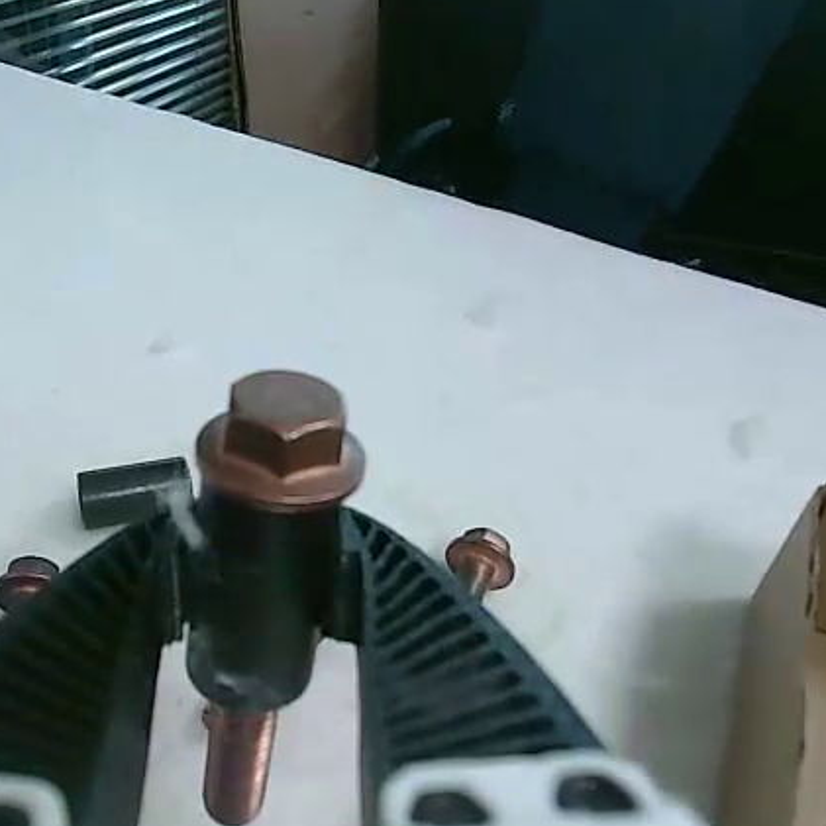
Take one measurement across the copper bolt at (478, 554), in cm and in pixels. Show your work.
Physical size ≈ 1.9 cm
Edge pixels: (463, 535), (503, 585)
Size in the image = sqrt((503 - 463)^2 + (585 - 535)^2) = 64 px
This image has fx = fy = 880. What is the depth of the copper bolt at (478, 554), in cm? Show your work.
Depth = focal length * physical size / size in the image = 880 * 1.9 / 64 = 26.1 cm
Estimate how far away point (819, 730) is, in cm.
23.9
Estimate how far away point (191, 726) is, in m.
0.230
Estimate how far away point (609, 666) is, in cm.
25.5
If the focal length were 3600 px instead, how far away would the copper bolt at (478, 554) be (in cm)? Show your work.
Depth = focal length * physical size / size in the image = 3600 * 1.9 / 64 = 106.9 cm
